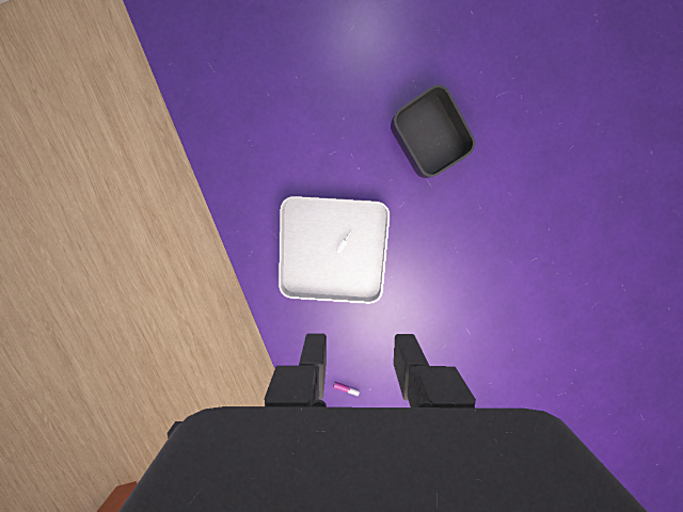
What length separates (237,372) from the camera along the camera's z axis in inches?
48.97

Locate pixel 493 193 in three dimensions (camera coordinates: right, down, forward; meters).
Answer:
(0.223, -0.091, 0.437)

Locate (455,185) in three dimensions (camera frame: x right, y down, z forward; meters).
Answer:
(0.166, -0.104, 0.436)

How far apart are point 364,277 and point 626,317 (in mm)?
420

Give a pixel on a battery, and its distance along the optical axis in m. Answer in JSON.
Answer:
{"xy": [346, 388], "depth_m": 0.499}

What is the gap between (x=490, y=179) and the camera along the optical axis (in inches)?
17.04

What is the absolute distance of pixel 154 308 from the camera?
3.912 ft

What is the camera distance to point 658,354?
0.483 meters

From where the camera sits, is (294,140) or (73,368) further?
(73,368)

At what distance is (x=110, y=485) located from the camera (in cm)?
138.2

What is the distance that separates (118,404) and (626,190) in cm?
178.0

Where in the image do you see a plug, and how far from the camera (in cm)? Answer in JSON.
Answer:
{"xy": [343, 242], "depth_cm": 44.5}

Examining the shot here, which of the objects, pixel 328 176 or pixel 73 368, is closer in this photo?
pixel 328 176

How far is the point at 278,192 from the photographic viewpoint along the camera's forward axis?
1.456 ft

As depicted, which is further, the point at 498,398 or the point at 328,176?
the point at 498,398

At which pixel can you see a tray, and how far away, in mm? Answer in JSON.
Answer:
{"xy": [319, 243], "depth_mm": 455}

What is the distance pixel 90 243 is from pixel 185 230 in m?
0.377

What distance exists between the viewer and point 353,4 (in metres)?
0.391

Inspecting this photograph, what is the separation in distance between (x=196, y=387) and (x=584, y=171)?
1442 mm

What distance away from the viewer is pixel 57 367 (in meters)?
1.258
